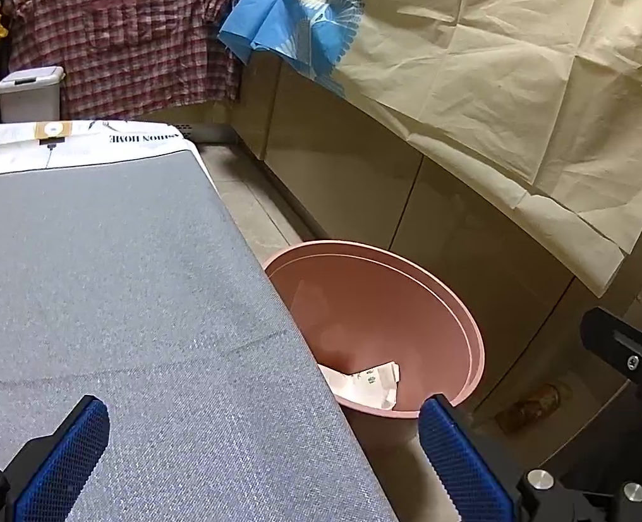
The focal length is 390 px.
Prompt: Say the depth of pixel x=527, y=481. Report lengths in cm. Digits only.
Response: 6.6

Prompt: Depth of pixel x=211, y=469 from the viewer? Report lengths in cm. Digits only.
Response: 17.9

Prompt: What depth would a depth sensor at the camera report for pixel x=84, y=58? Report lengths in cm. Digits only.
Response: 96.8

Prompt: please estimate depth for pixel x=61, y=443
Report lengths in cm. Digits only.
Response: 6.9

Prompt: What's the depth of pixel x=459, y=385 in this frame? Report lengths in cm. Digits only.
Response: 36.8

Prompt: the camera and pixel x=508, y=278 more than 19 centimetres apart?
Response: Yep.

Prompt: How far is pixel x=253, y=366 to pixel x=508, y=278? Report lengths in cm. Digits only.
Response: 36.2

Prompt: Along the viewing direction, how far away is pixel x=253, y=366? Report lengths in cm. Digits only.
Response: 23.7

